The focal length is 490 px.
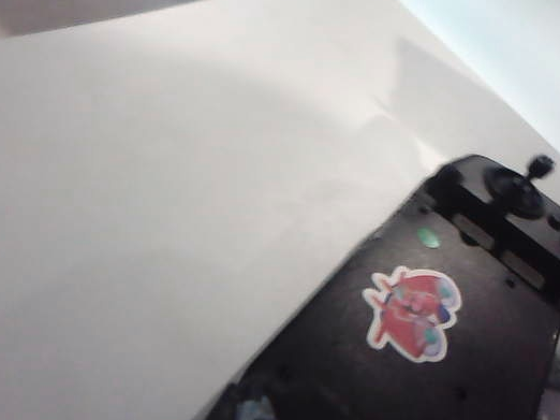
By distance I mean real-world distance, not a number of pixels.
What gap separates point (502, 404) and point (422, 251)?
62 mm

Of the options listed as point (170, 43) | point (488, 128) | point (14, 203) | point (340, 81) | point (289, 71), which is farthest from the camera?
point (488, 128)

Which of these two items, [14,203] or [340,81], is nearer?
[14,203]

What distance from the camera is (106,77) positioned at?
211 mm

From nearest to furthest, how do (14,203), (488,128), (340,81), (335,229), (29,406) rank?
(29,406) < (14,203) < (335,229) < (340,81) < (488,128)

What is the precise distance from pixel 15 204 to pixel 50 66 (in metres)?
0.070

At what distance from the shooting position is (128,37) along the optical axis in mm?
233

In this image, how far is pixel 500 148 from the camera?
0.360m

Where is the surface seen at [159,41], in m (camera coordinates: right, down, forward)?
(-0.060, -0.083, 0.243)

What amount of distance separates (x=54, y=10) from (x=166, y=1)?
35.7 centimetres

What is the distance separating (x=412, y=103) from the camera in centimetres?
33.4

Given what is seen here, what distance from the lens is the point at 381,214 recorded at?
0.814 ft

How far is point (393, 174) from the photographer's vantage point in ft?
0.900

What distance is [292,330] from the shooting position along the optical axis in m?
0.152

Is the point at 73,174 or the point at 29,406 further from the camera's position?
the point at 73,174

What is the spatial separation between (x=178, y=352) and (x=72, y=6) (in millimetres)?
1339

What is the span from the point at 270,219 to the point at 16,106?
105 millimetres

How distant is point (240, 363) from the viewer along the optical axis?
0.165 meters

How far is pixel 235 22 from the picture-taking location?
287 millimetres

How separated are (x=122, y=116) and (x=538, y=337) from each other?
189mm

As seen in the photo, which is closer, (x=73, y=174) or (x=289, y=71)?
(x=73, y=174)

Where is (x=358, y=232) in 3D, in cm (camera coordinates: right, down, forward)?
(3.8, 1.1, 23.1)

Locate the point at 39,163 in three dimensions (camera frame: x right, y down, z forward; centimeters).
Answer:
(-8.4, -1.6, 17.2)
